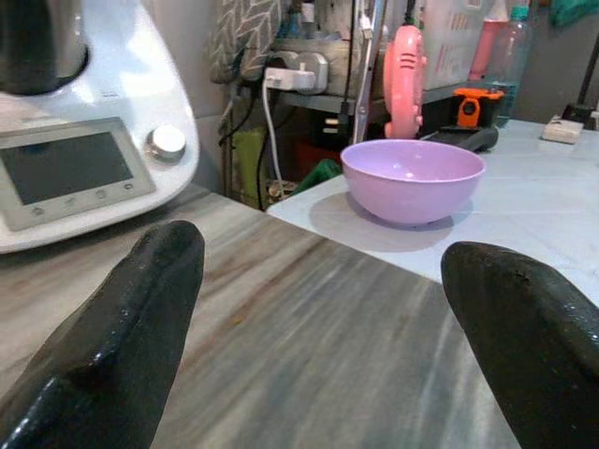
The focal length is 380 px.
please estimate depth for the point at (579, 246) 14.1 inches
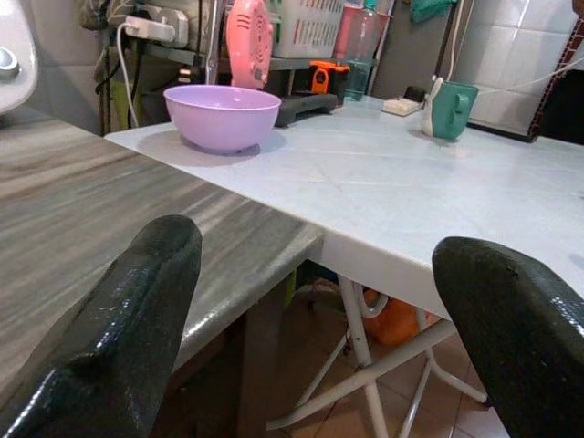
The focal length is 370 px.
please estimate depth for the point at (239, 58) 22.4 inches
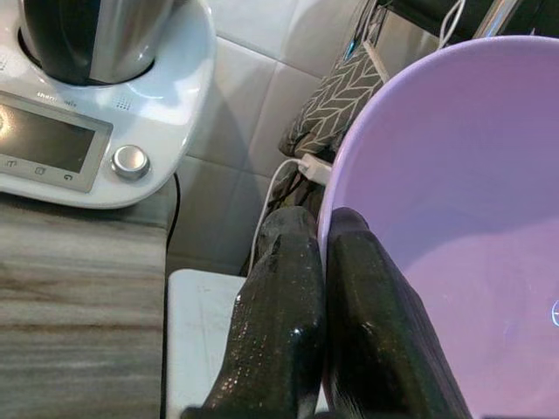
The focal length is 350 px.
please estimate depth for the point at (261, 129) 30.0 inches
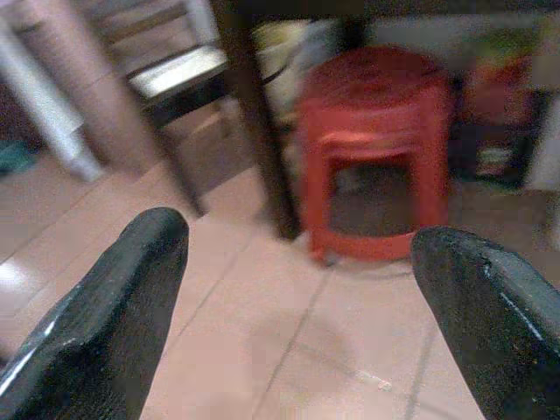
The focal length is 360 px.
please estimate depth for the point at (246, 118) 32.9 inches
